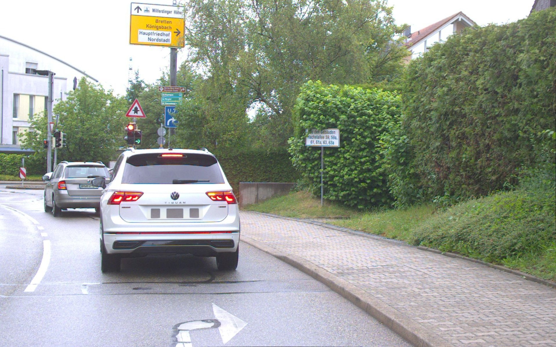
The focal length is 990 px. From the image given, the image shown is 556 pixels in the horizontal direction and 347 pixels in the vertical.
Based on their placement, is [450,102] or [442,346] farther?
[450,102]

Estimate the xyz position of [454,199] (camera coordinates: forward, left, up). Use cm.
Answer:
(1814, -326, -53)

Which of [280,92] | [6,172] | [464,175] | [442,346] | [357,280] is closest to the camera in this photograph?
[442,346]

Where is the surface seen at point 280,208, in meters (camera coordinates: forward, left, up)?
(26.05, -0.11, -1.00)

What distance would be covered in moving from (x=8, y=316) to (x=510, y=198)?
824 cm

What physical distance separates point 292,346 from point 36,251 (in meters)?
9.15

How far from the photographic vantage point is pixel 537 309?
938 centimetres

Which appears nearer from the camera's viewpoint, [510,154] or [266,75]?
[510,154]

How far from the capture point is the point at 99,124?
214 feet

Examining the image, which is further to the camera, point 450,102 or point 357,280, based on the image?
point 450,102

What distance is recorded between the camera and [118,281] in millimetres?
12482

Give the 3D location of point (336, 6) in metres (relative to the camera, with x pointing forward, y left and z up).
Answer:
(32.58, -1.98, 5.33)

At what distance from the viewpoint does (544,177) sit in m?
13.9

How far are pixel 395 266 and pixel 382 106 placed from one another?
1134 cm

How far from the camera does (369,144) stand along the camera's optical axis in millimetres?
23769

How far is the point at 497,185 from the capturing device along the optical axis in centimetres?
1671

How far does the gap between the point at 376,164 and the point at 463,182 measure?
237 inches

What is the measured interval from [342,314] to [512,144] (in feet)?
22.5

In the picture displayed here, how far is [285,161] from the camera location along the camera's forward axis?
108 feet

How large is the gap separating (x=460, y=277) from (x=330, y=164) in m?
12.8

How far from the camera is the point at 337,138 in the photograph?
2425 cm

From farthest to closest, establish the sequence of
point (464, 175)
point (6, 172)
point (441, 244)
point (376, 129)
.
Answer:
point (6, 172) → point (376, 129) → point (464, 175) → point (441, 244)

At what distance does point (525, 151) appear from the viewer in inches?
604
